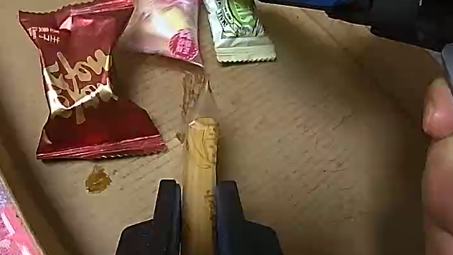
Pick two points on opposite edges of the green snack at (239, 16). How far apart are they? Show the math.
Actual size ≈ 2.6 cm
Opposite edges: (209, 24), (256, 12)
Size in pixels = √((256 − 209)² + (24 − 12)²) = 49 px
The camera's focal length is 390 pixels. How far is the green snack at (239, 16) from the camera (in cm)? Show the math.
Depth = focal length × actual size / size in pixels = 390 × 2.6 / 49 = 20.7 cm
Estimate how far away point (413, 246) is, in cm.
16.5
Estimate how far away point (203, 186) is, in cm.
11.7
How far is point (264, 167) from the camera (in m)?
0.17
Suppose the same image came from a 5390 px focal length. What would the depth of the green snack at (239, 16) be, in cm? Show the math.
Depth = focal length × actual size / size in pixels = 5390 × 2.6 / 49 = 286.0 cm
